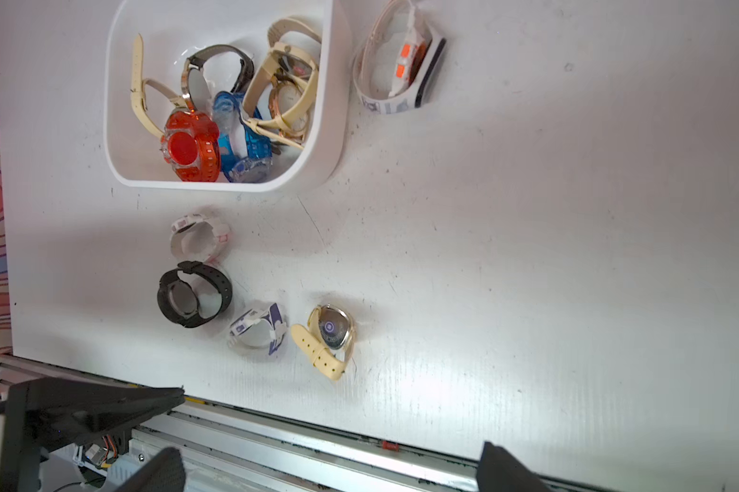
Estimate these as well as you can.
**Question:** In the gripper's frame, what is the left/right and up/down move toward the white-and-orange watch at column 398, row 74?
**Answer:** 0.041 m right and 0.112 m up

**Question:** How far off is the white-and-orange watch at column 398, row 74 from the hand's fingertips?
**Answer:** about 0.241 m

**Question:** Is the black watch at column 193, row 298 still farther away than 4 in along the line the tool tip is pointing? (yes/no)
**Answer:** yes

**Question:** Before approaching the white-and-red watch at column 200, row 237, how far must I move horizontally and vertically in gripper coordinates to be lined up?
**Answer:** 0.155 m left and 0.027 m down

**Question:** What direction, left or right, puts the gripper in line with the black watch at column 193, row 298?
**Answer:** left

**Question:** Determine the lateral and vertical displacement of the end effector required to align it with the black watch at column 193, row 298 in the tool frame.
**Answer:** 0.163 m left and 0.083 m down

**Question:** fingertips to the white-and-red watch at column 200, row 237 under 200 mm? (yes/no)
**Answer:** no

